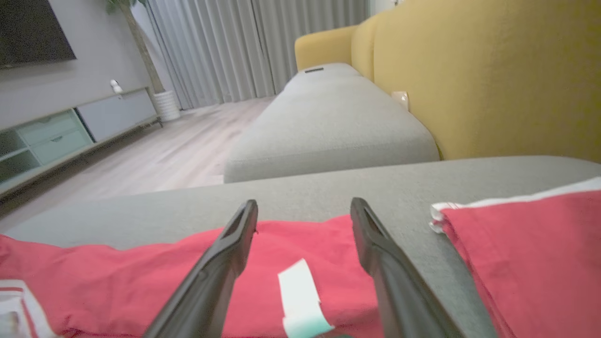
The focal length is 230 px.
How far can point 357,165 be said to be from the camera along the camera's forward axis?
0.550m

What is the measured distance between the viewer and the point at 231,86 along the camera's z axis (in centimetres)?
362.4

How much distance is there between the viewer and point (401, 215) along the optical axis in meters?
0.247

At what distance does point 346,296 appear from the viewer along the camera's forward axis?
0.152 m

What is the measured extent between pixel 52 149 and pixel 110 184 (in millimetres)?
675

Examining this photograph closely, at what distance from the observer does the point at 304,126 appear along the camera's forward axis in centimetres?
65.3

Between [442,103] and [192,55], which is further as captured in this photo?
[192,55]

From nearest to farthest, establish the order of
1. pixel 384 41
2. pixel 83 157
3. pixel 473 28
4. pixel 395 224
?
pixel 395 224 → pixel 473 28 → pixel 384 41 → pixel 83 157

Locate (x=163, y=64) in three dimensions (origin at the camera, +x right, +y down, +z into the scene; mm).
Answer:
(-2098, -1884, 3465)

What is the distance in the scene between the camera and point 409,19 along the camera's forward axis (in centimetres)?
73.9

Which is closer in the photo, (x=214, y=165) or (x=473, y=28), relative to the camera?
(x=473, y=28)

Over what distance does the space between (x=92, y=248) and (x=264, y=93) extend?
12.324ft

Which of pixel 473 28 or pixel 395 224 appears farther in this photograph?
pixel 473 28

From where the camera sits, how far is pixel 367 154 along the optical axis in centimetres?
54.5

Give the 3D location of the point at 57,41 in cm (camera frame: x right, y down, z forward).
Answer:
(-220.1, -132.6, 194.3)

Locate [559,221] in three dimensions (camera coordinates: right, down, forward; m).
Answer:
(0.181, 0.024, 0.152)

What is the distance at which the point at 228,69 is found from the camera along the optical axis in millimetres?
3489

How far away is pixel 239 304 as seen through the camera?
163 mm

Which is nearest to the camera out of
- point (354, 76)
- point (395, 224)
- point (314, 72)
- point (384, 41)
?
point (395, 224)

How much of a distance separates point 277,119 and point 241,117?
6.721 feet

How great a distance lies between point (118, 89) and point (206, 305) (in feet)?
11.512

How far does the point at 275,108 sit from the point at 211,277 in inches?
36.55

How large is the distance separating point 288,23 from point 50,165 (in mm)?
3074
